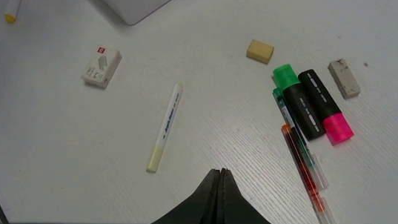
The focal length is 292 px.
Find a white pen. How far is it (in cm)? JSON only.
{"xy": [164, 127], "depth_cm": 36.5}
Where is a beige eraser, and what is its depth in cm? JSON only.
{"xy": [260, 51], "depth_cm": 39.5}
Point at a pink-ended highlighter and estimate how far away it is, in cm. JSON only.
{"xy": [325, 105], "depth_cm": 36.1}
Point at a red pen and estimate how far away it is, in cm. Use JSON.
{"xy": [301, 162], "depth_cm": 34.6}
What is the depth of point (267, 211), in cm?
33.4
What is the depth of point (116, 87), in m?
0.391
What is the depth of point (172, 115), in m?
0.372
